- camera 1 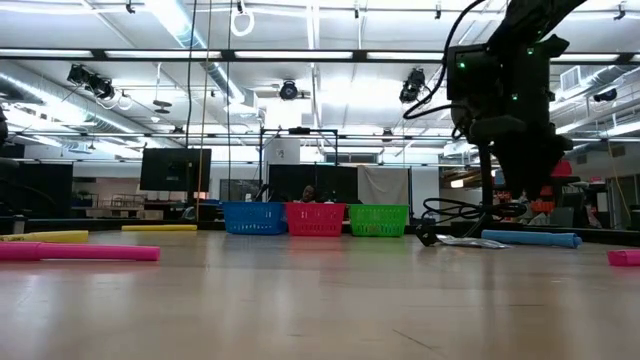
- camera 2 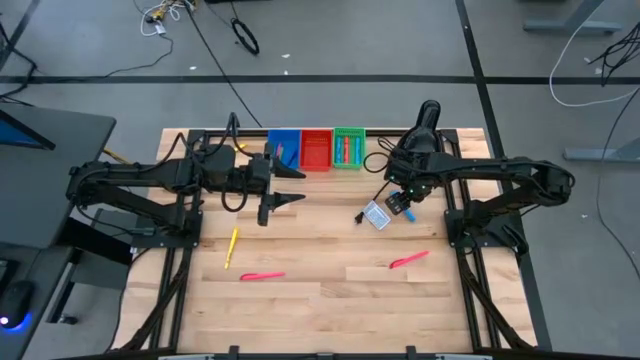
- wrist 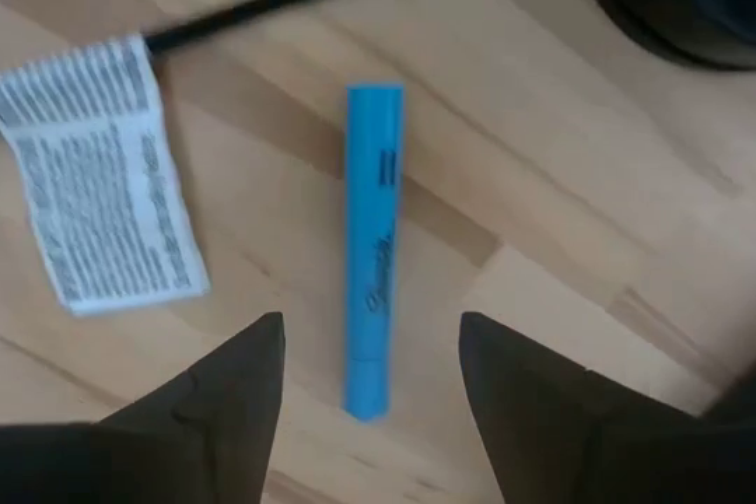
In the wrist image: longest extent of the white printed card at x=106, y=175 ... 3.4 in
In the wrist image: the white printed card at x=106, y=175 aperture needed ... 2.1 in
